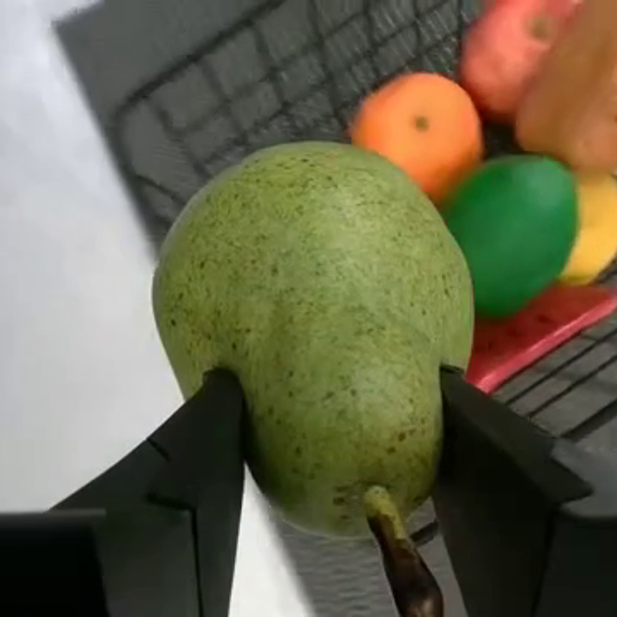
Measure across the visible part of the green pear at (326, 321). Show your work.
Actual span ≈ 6.8 cm
Edge pixels: (213, 180), (437, 461)
Span in the image = √((437 − 213)² + (461 − 180)²) = 359 px
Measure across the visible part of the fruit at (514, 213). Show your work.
Actual span ≈ 6.7 cm
Edge pixels: (497, 159), (540, 291)
Span in the image = √((540 − 497)² + (291 − 159)²) = 139 px
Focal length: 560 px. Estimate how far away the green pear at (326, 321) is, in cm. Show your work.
Distance = focal length × actual span ÷ span in the image = 560 × 6.8 ÷ 359 = 10.6 cm
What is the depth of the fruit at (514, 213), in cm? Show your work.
Distance = focal length × actual span ÷ span in the image = 560 × 6.7 ÷ 139 = 27.0 cm
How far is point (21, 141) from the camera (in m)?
0.40
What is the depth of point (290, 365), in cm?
9.2
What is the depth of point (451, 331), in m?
0.11
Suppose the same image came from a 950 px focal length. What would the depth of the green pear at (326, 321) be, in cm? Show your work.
Distance = focal length × actual span ÷ span in the image = 950 × 6.8 ÷ 359 = 18.0 cm
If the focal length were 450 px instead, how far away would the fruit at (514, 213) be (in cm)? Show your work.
Distance = focal length × actual span ÷ span in the image = 450 × 6.7 ÷ 139 = 21.7 cm
